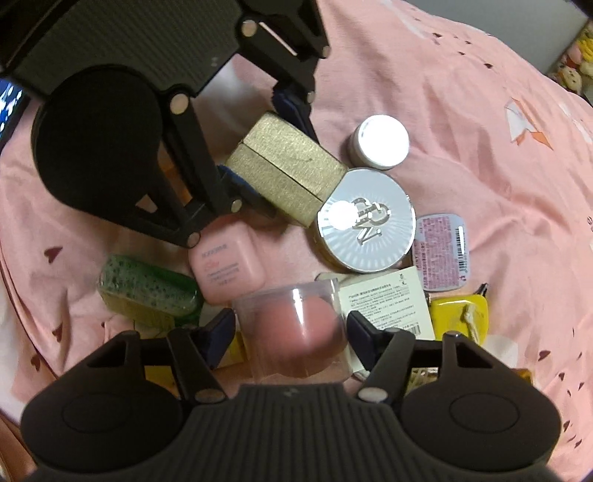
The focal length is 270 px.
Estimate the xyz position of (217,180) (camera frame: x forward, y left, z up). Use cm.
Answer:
(10.4, 2.9, 2.7)

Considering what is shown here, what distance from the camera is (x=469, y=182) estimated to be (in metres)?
0.192

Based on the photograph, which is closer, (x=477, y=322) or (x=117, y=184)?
(x=117, y=184)

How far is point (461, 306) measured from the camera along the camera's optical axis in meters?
0.173

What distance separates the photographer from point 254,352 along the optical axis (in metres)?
0.133

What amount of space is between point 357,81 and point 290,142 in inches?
3.71

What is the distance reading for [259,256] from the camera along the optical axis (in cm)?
16.9

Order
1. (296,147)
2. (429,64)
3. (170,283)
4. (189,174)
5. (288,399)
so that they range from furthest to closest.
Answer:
(429,64) → (170,283) → (296,147) → (189,174) → (288,399)

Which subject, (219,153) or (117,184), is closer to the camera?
(117,184)

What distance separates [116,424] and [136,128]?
0.077m

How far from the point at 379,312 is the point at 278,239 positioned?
81 mm

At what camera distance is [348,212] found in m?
0.177

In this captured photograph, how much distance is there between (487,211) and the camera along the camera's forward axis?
0.624 ft

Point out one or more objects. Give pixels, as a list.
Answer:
- clear sponge case (293, 330)

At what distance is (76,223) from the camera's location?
0.143 meters

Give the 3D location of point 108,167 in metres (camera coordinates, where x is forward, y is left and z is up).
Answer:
(0.065, 0.053, 0.024)

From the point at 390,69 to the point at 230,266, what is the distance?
0.609 ft

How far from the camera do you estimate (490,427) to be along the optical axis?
0.125 ft
